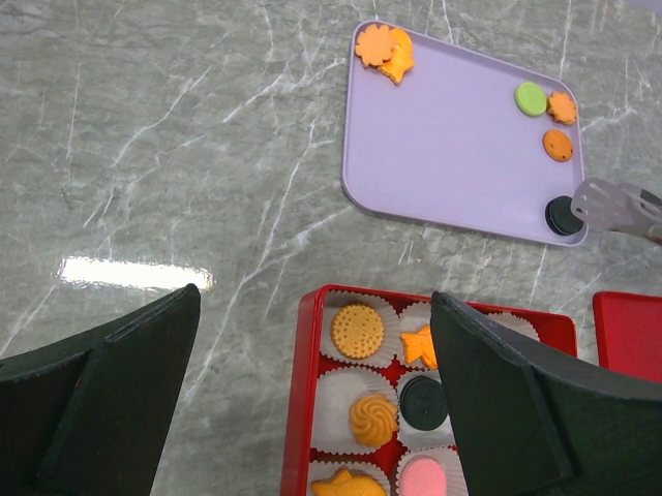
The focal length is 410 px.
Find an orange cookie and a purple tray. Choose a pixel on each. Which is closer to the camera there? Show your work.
Orange cookie: at (357, 326), depth ~ 35.6 cm
Purple tray: at (442, 149), depth ~ 44.3 cm
Compare the depths: 35.6 < 44.3
Closer to the camera: orange cookie
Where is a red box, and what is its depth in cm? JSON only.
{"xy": [554, 328], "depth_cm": 38.4}
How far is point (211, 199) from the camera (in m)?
0.356
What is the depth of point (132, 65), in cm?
35.9
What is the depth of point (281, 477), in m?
0.322
